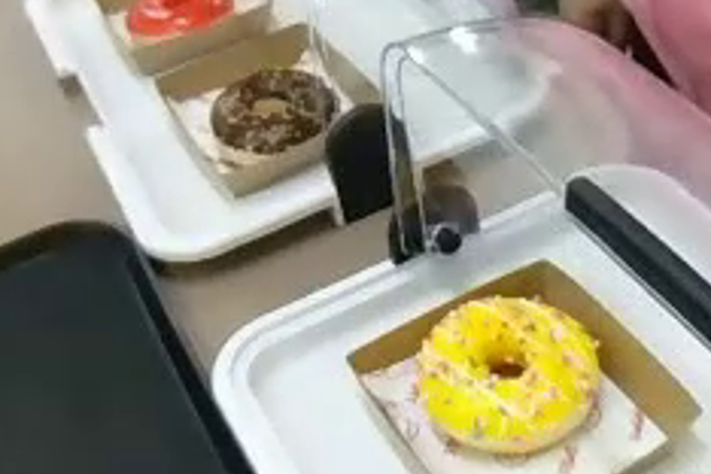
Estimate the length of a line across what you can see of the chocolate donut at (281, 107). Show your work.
Real size ≈ 8.7 cm
Edge pixels: (217, 139), (326, 85)
Size in pixels = √((326 − 217)² + (139 − 85)²) = 122 px
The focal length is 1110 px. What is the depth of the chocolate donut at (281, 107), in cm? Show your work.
Depth = focal length × real size / size in pixels = 1110 × 8.7 / 122 = 79.2 cm
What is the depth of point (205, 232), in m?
0.681
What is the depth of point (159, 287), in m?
0.659
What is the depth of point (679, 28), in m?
0.635
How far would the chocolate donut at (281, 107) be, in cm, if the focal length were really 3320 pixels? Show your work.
Depth = focal length × real size / size in pixels = 3320 × 8.7 / 122 = 236.8 cm
